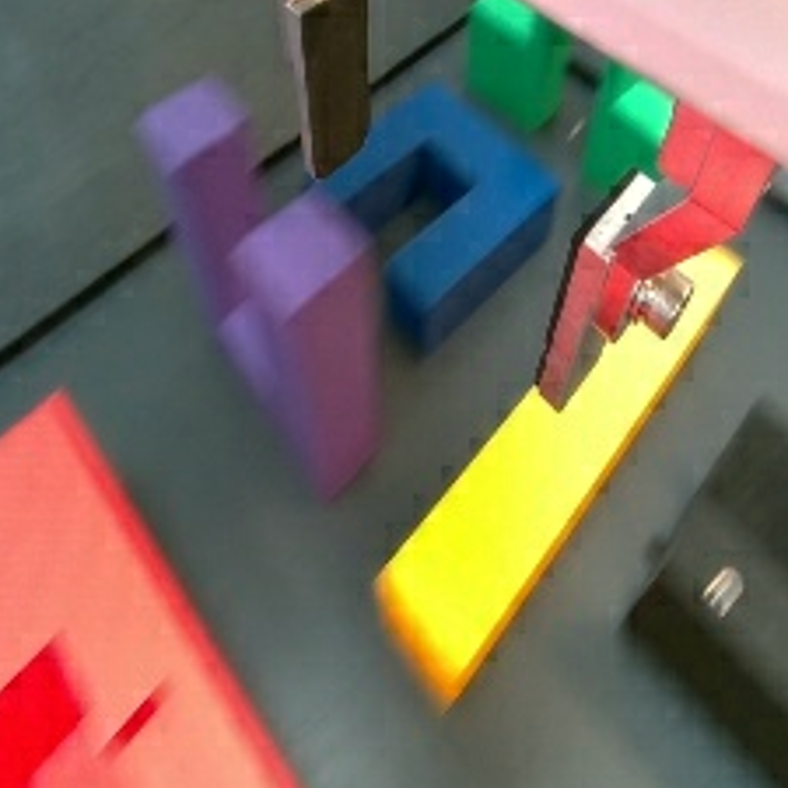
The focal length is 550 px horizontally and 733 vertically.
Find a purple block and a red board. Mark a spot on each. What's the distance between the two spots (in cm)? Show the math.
Purple block: at (197, 141), depth ≈ 19.8 cm
Red board: at (92, 677), depth ≈ 15.8 cm
Gap in the image plane ≈ 13.0 cm
Depth gap = 19.8 - 15.8 = 4.0 cm
Straight-line distance = √(gap in the image plane² + depth gap²) = √(13.0² + 4.0²) = 13.6 cm
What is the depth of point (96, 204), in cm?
29.0
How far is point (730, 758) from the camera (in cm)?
19.8
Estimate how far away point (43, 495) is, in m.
0.184
